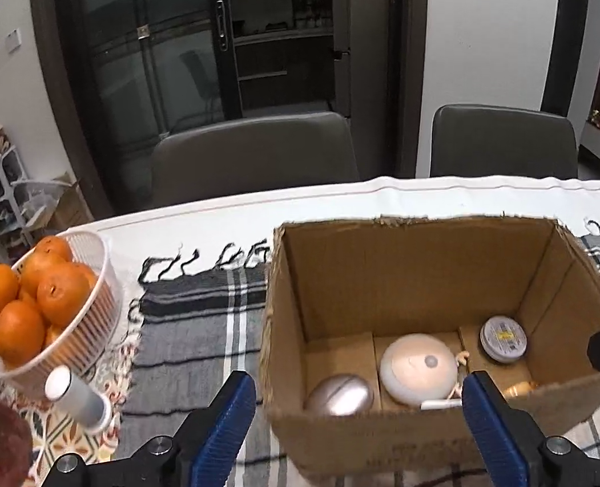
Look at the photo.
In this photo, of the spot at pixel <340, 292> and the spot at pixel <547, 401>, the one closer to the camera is the spot at pixel <547, 401>.
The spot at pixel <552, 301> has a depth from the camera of 24.2 cm.
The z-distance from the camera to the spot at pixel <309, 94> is 308.7 cm.
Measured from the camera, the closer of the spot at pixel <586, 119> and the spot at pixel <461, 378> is the spot at pixel <461, 378>.
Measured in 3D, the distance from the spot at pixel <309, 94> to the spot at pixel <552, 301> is 319.5 cm.
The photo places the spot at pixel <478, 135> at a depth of 60.6 cm.
